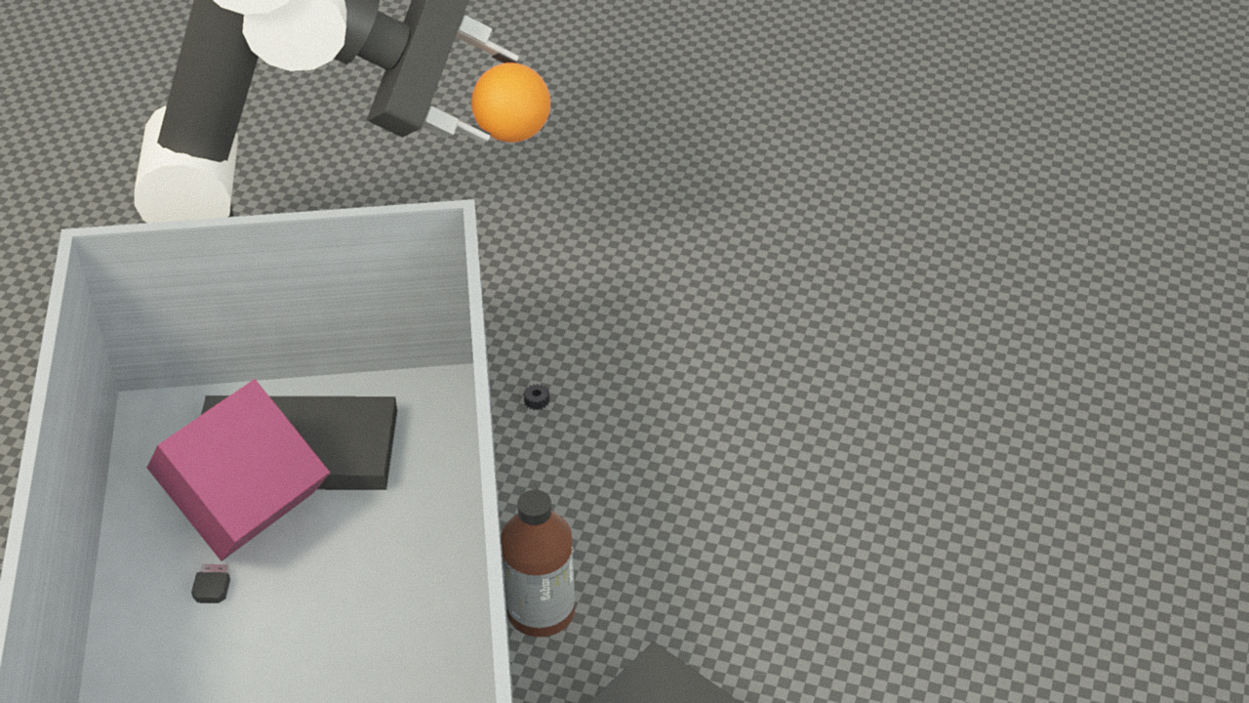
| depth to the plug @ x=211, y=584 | 1.68 metres |
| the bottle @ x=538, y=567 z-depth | 1.58 metres |
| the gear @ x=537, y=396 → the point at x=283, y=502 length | 0.30 metres |
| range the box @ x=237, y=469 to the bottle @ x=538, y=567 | 0.31 metres |
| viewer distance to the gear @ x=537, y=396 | 1.86 metres |
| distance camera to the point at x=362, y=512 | 1.76 metres |
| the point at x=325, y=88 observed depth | 2.25 metres |
